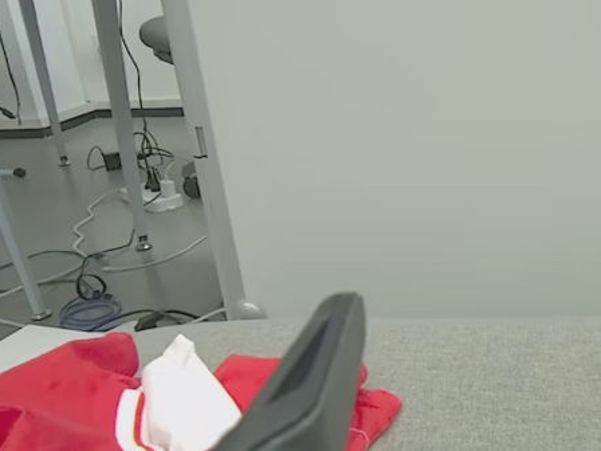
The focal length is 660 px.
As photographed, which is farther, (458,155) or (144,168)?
(144,168)

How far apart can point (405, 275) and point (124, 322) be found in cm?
80.8

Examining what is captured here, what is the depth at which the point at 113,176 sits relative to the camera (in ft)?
8.28

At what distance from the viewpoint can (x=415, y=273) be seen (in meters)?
0.74

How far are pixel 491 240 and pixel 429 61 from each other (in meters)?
0.20

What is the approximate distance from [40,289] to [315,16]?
115.2 cm

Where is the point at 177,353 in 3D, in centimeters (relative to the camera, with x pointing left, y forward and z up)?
(7.0, 41.0, -7.6)

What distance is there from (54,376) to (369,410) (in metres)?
0.17

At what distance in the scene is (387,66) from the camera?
0.66 meters

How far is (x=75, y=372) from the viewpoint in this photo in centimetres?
38.7

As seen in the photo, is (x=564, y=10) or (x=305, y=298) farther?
(x=305, y=298)

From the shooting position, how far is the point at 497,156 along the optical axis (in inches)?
25.69

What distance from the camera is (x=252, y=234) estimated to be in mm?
791

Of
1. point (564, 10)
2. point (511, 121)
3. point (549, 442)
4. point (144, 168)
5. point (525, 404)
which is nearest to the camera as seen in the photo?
point (549, 442)

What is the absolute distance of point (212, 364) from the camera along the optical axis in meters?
0.47

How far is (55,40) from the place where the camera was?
10.450ft

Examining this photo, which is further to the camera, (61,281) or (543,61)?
(61,281)

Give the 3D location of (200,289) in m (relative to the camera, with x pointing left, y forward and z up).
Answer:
(0.213, 1.529, -0.142)

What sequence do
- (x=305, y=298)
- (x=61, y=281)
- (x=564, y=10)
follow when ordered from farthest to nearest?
(x=61, y=281)
(x=305, y=298)
(x=564, y=10)

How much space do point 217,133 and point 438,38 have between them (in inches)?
10.33

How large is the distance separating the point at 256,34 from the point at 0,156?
2.49m

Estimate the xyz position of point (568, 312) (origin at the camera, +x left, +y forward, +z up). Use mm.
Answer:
(-297, 688, -96)

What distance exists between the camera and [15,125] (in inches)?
122.33
